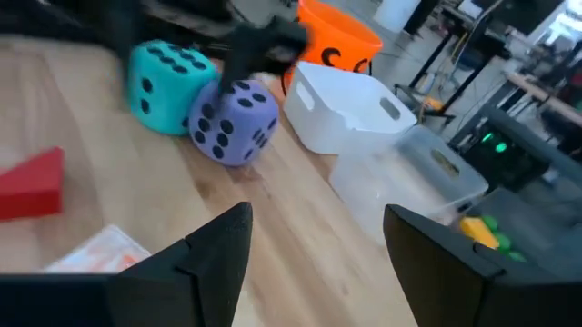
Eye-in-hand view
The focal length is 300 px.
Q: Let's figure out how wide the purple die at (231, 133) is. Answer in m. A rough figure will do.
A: 0.09
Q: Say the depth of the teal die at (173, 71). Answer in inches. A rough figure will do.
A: 12
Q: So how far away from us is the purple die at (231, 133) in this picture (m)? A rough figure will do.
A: 0.32
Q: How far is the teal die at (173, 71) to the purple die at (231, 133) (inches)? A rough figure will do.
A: 3
